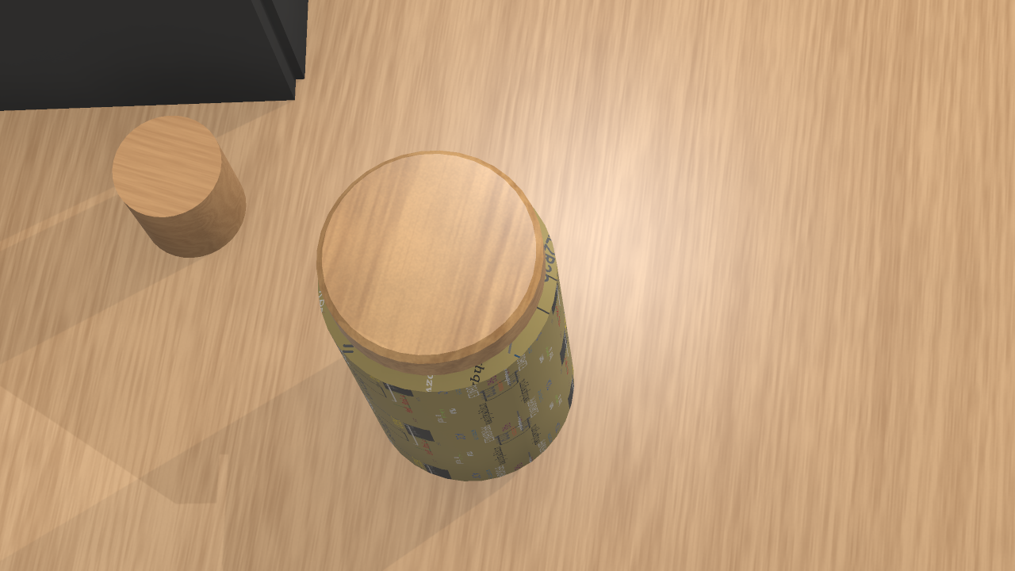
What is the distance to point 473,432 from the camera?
1.851 ft

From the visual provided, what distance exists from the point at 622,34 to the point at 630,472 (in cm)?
17.3

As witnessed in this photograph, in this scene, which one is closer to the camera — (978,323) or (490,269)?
(490,269)

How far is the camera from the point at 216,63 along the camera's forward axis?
657 mm

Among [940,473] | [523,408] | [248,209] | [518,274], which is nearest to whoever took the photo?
[518,274]

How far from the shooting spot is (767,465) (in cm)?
62.1

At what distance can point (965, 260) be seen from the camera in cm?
64.1

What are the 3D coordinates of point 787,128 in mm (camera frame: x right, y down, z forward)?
(105, -59, 665)

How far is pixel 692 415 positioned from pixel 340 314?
16.9 cm

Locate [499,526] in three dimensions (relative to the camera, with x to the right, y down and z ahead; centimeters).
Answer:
(-0.3, 8.4, 62.1)

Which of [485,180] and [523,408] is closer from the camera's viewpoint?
[485,180]

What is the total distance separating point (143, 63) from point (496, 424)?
0.205 metres

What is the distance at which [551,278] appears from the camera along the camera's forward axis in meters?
0.528

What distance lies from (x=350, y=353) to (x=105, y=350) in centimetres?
16.6

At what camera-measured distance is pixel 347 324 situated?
50.8 cm

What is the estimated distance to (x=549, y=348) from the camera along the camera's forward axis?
54.6cm

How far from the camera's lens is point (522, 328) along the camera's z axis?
0.516 m
